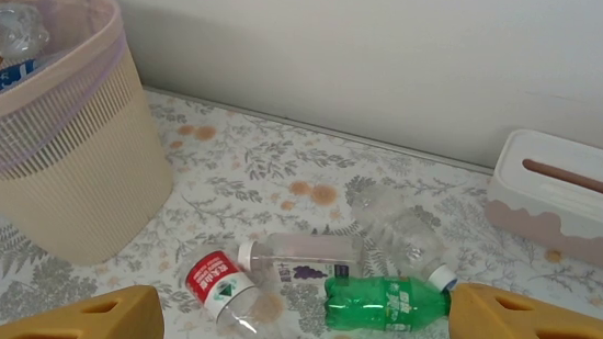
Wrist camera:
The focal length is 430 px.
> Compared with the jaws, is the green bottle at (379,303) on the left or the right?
right
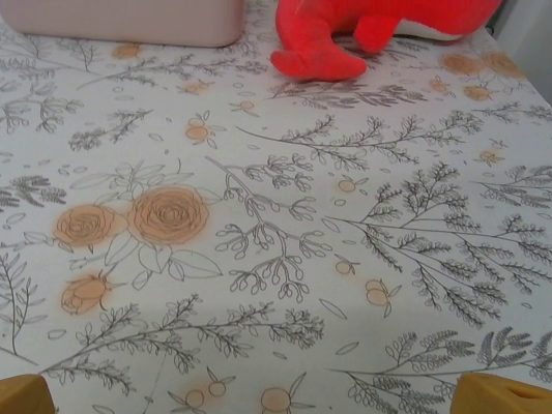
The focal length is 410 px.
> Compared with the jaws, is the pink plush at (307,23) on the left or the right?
right
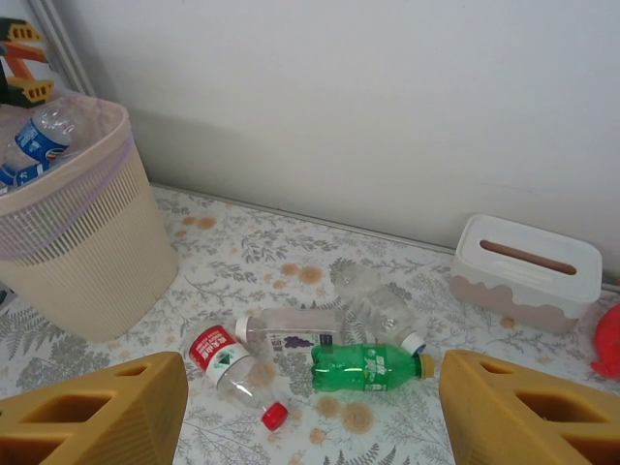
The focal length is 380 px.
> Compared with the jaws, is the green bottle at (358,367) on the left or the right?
right
